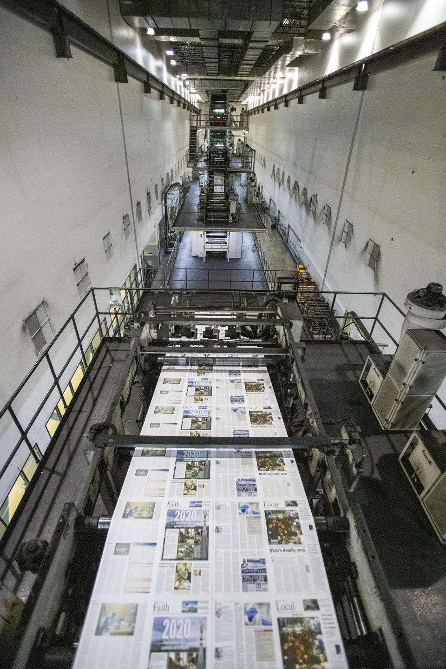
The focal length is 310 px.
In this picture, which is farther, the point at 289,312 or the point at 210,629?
the point at 289,312

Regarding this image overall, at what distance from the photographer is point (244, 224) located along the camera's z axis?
13461 mm

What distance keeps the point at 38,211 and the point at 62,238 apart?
0.82m

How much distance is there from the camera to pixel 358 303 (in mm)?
7891

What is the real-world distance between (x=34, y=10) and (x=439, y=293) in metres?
6.35

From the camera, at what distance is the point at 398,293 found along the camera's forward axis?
606 centimetres

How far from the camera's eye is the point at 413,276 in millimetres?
5551

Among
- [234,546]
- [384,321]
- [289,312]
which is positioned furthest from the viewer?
[384,321]

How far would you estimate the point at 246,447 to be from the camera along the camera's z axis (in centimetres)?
252

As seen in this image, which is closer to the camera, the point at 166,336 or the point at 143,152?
the point at 166,336

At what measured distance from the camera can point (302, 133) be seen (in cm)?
1318

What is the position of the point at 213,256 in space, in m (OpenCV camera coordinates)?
(-0.48, -3.96, 15.73)

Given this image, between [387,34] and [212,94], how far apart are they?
1999 cm

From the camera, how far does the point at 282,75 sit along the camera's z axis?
646 inches

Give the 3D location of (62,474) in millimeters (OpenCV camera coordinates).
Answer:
(-1884, 1649, 3660)

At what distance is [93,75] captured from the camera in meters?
6.51

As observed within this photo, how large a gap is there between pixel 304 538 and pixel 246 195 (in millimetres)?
18261

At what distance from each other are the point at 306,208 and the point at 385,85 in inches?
243

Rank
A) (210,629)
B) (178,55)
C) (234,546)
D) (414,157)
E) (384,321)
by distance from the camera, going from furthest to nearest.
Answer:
(178,55) > (384,321) > (414,157) > (234,546) > (210,629)

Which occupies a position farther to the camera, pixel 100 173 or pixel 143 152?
pixel 143 152

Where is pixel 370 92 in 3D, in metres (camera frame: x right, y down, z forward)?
(3.37, -5.54, 7.11)

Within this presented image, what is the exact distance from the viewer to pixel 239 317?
17.6 ft

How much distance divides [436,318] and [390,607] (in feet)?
9.71
